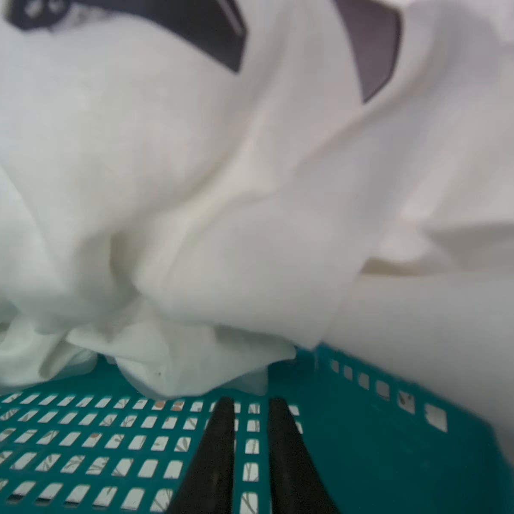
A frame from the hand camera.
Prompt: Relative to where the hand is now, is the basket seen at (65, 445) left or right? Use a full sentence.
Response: Measured against the claw, the basket seen at (65, 445) lies left.

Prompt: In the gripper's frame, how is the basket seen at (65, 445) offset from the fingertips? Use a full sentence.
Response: The TCP reaches the basket seen at (65, 445) after a tool-frame translation of 9.7 centimeters left, 6.1 centimeters down and 2.7 centimeters forward.

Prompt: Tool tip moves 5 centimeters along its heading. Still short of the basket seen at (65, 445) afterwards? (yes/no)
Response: no

